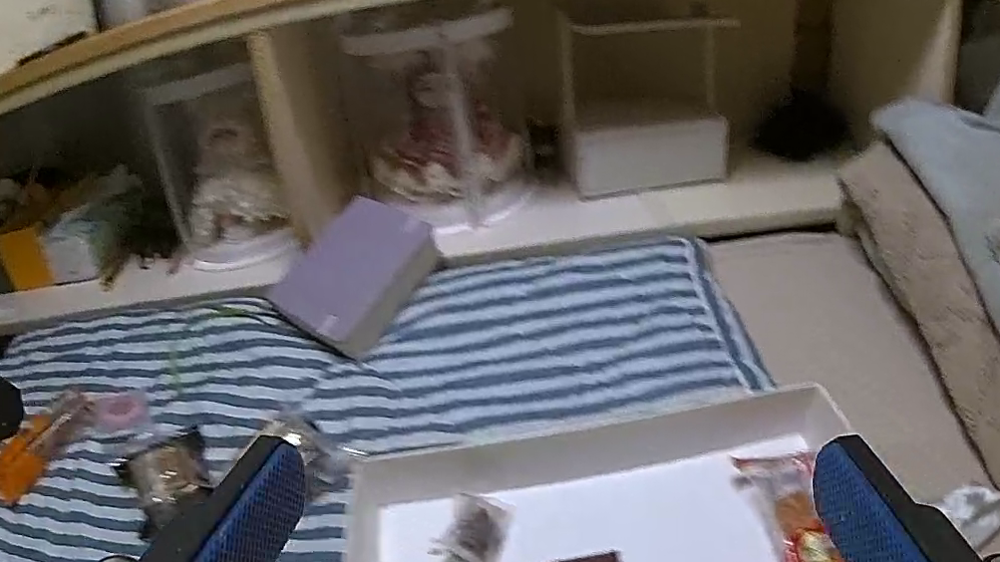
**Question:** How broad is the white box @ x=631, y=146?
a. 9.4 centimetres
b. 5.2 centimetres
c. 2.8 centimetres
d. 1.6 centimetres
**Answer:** a.

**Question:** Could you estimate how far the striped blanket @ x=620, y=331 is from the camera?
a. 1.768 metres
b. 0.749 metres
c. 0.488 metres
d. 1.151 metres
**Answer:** c.

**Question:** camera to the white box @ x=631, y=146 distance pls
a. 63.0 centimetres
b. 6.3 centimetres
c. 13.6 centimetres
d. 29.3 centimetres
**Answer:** a.

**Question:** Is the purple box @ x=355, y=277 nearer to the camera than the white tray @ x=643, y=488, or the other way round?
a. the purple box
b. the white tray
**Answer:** b.

